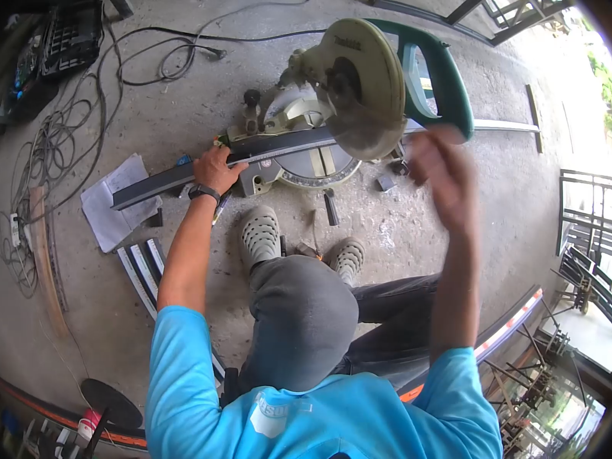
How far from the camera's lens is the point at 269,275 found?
29.3cm

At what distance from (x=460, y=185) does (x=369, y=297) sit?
453mm

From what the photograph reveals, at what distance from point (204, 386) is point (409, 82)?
1.688ft

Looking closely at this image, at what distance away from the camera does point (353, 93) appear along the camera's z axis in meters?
0.324

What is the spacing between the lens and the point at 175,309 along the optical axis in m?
0.276

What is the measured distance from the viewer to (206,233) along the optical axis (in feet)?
1.375

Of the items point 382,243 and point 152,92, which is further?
point 382,243

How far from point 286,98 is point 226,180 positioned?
290mm

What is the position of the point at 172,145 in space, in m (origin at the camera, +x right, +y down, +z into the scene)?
(-0.395, -0.255, 0.588)

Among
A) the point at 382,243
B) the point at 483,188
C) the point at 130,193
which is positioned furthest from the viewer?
the point at 483,188

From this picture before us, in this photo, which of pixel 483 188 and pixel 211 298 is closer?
pixel 211 298

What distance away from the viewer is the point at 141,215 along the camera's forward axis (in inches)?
22.71

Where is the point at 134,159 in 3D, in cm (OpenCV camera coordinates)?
(-51.4, -21.6, 54.8)

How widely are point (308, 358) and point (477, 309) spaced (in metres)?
0.260

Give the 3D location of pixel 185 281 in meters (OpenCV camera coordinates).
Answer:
(-0.191, 0.083, 0.333)

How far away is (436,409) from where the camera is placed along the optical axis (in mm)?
199

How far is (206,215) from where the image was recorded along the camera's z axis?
431 millimetres

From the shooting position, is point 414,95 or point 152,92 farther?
point 152,92

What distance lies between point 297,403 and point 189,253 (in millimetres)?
289

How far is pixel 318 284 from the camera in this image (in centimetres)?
25.0

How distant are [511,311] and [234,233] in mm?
2145

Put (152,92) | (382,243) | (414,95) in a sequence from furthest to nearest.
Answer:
(382,243) → (152,92) → (414,95)

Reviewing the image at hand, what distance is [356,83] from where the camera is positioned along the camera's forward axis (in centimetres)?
31.4
